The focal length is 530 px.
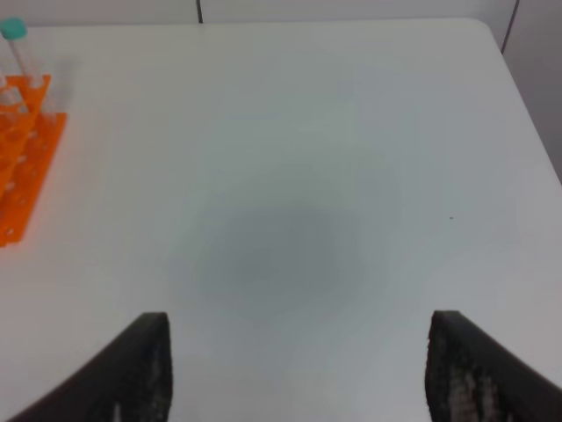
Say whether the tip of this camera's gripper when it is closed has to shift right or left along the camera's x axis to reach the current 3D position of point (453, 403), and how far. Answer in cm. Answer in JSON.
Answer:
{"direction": "right", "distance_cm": 3.1}

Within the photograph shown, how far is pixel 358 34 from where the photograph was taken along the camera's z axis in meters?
0.657

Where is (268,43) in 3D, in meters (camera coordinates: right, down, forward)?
(-0.018, -0.202, 0.646)

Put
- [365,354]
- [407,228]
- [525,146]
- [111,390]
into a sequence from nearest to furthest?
[111,390], [365,354], [407,228], [525,146]

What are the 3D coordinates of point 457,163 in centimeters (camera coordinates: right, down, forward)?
(16.4, -4.5, 50.6)

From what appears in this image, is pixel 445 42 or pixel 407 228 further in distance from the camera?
pixel 445 42

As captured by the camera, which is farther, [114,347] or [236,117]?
[236,117]

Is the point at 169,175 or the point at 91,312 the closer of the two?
the point at 91,312

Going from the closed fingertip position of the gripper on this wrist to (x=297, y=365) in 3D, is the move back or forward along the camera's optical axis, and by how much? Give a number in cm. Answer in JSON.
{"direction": "forward", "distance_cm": 25.5}

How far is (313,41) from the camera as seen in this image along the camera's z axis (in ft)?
2.127

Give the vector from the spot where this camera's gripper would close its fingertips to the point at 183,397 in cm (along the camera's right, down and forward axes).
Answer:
(-6.9, 9.5, 24.1)

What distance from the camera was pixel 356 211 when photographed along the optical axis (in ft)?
1.537

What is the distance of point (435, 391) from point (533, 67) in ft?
2.349

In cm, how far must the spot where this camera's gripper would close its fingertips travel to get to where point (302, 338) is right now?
27.6

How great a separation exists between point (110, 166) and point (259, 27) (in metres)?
0.281

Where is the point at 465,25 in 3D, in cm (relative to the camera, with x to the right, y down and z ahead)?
(22.6, -23.0, 66.9)

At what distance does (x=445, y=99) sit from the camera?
0.572 meters

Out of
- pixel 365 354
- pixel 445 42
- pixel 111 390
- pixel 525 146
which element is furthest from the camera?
pixel 445 42

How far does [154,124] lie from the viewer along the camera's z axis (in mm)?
548

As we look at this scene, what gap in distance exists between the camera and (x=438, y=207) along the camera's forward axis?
0.470 m

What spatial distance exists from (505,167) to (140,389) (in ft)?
1.554

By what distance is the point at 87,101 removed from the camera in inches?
22.57

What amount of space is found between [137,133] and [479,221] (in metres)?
0.335

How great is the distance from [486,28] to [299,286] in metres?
0.445

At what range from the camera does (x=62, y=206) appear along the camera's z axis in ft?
1.562

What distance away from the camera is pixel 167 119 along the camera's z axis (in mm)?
554

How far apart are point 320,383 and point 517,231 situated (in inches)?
8.49
